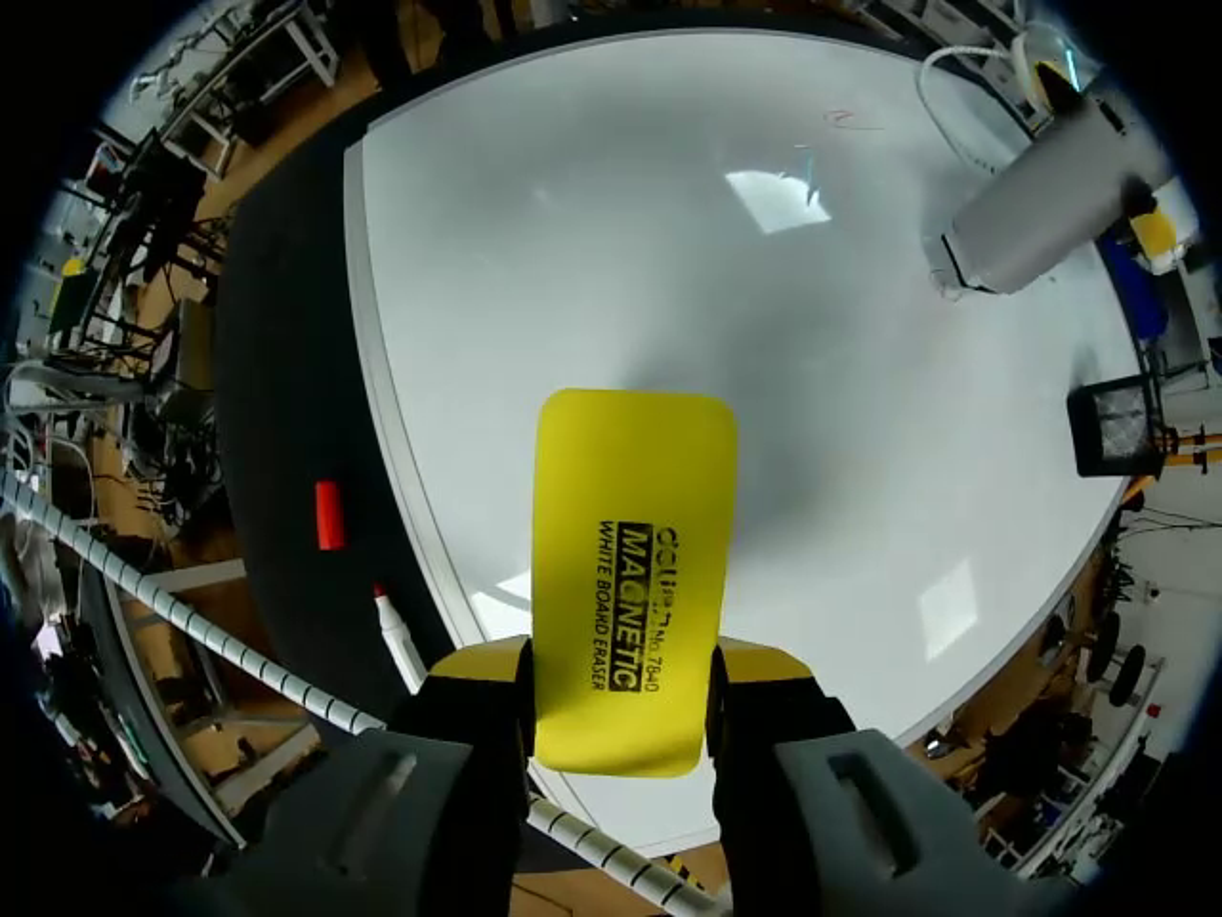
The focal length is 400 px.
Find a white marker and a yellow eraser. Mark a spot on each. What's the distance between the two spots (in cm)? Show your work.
White marker: pixel (409, 663), depth: about 17.3 cm
Yellow eraser: pixel (634, 467), depth: about 8.8 cm
Offset across the image: about 15.5 cm
Depth offset = 17.3 - 8.8 = 8.5 cm
Distance = sqrt(offset across the image^2 + depth offset^2) = sqrt(15.5^2 + 8.5^2) = 17.7 cm
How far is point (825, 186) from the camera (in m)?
0.18
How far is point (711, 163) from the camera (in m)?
0.18
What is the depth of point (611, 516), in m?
0.09
